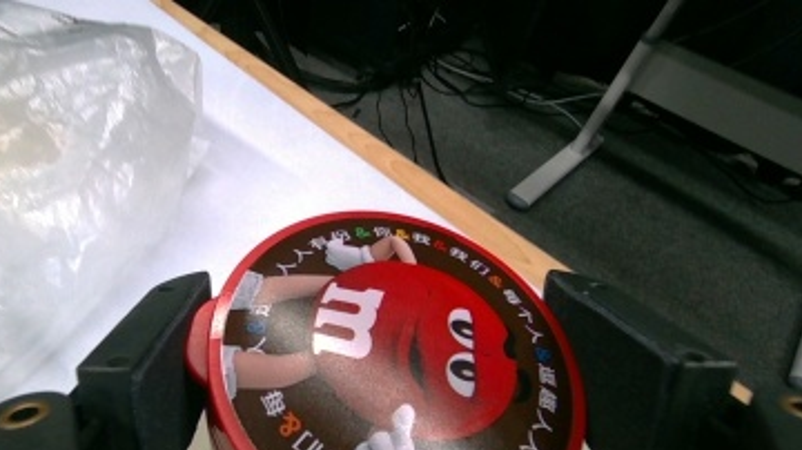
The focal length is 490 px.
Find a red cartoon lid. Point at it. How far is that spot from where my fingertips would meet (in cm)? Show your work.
Where the fingertips would meet: at (371, 295), depth ≈ 11.2 cm
Red cartoon lid: at (397, 390), depth ≈ 6.6 cm
Forward = object depth - fingertip depth = 6.6 - 11.2 = -4.6 cm
Right of the fingertips ≈ 0.0 cm
Down from the fingertips ≈ 1.0 cm
Total distance = sqrt(forward^2 + right^2 + down^2) = sqrt((-4.6)^2 + 0.0^2 + 1.0^2) = 4.7 cm
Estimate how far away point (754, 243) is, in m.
1.438
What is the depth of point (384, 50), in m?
1.551
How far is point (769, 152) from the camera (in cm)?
126.3
